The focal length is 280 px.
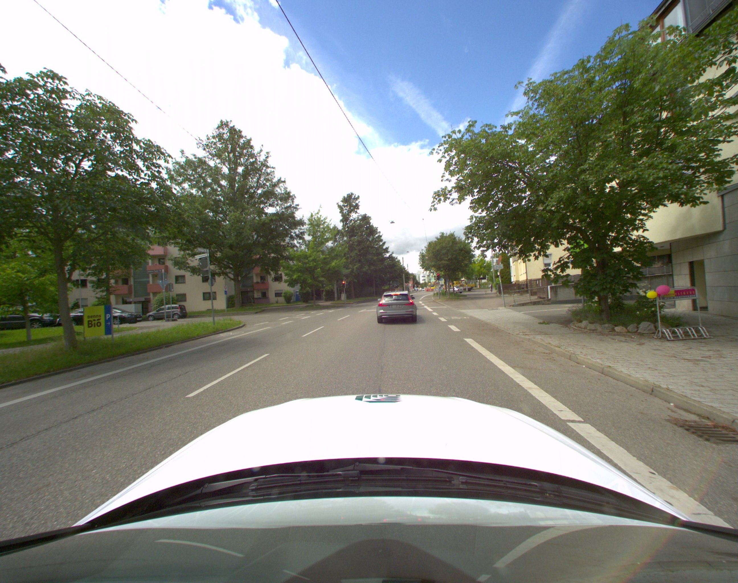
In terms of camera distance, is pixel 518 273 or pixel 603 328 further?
pixel 518 273

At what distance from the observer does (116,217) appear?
828 centimetres

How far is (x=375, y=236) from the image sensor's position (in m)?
55.8

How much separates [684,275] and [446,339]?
11771 mm

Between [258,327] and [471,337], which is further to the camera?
[258,327]

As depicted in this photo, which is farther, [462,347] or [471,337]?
[471,337]

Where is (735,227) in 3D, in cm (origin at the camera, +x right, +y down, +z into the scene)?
(1142, -195, 873)

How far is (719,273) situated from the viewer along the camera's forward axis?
9.53 m

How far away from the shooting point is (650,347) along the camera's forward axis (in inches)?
255

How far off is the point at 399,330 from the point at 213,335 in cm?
875

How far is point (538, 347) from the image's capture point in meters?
7.22

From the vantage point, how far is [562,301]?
18998 mm

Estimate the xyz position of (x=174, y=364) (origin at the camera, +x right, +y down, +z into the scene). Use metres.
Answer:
(-4.95, 1.83, 6.84)

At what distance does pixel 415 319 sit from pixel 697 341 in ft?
28.2

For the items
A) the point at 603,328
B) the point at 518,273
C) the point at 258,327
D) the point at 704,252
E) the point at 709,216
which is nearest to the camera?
the point at 603,328

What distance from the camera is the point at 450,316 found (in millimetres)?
15041

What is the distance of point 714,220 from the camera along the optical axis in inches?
373

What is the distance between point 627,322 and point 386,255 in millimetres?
49309

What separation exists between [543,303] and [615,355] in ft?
46.9

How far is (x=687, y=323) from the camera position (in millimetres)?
7893

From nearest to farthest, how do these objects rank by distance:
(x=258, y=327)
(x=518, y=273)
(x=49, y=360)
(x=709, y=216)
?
(x=49, y=360) < (x=709, y=216) < (x=258, y=327) < (x=518, y=273)

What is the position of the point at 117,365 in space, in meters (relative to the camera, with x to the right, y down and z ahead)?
(-6.82, 1.99, 7.32)

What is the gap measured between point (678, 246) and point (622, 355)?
10.7 meters
